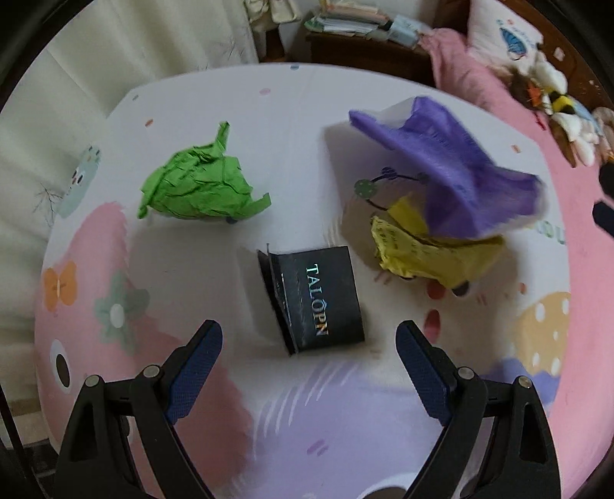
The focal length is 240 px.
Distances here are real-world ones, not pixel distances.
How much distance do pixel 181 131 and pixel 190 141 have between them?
0.025m

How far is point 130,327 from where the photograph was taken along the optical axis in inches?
5.78

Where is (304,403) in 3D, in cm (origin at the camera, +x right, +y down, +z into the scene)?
(-0.1, 9.1, 13.0)

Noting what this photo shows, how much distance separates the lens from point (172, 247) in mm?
161

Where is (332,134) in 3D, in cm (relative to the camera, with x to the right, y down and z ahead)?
(2.2, -10.4, 17.8)

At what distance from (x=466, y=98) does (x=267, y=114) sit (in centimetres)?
62.6

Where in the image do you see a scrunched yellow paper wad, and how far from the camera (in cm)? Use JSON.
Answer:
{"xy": [429, 253], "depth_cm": 11.8}

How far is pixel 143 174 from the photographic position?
0.601 ft

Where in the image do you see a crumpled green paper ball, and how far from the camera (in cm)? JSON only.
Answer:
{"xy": [195, 188], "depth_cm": 13.7}

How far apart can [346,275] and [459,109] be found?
23.8 cm

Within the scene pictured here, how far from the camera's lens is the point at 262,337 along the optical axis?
0.466 ft

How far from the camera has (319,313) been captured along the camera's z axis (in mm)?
135

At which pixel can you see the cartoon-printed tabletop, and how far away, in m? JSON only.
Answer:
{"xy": [237, 77], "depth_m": 0.212}

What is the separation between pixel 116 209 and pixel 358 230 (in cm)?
22.7

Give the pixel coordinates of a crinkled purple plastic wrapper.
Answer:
(449, 169)

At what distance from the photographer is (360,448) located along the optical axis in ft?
0.389

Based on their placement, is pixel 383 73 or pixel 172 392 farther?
pixel 383 73

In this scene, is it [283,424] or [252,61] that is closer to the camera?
[283,424]

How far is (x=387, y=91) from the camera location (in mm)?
193

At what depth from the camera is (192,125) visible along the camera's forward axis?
7.63 inches

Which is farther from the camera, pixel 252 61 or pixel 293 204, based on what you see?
pixel 252 61
